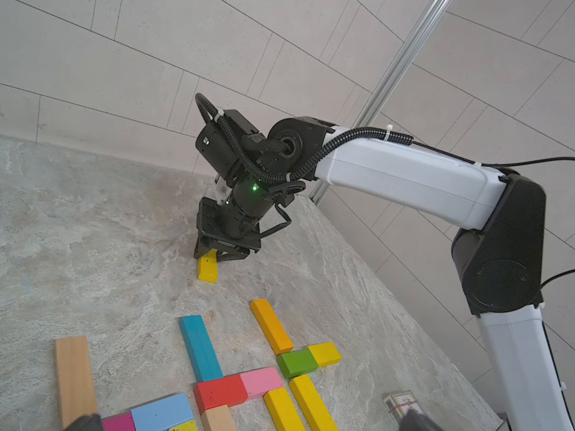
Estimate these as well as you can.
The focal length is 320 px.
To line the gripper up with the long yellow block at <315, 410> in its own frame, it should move 3.2 inches to the right and 11.2 inches down.
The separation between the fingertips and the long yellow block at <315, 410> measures 14.5 inches.
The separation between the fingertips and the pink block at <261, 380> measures 13.3 inches.
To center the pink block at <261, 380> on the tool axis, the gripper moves 0.4 inches to the right and 9.6 inches down.
